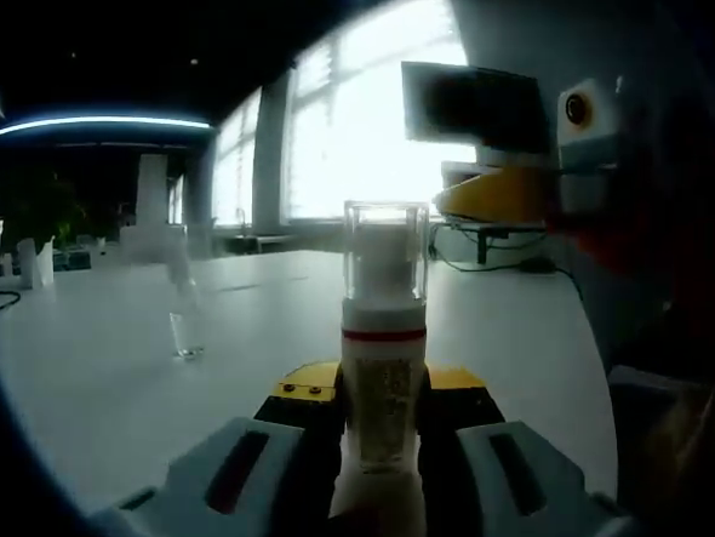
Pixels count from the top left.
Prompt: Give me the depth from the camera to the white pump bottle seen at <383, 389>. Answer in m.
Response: 0.08 m

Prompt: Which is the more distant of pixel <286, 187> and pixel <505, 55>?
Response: pixel <286, 187>

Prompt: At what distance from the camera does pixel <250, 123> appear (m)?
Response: 2.73 m

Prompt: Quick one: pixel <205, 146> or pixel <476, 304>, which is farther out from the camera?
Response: pixel <205, 146>

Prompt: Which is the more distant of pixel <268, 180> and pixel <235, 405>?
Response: pixel <268, 180>

